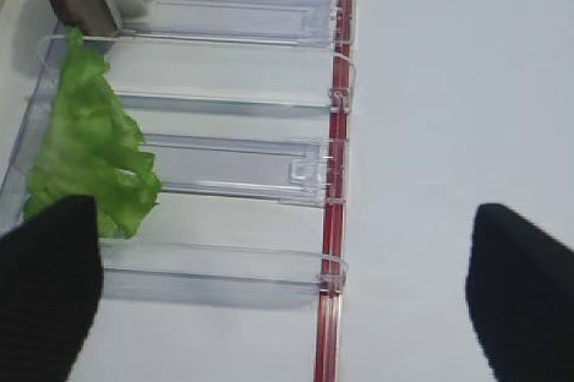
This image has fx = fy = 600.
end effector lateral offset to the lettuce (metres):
0.093 to the left
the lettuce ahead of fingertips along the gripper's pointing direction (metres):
0.146
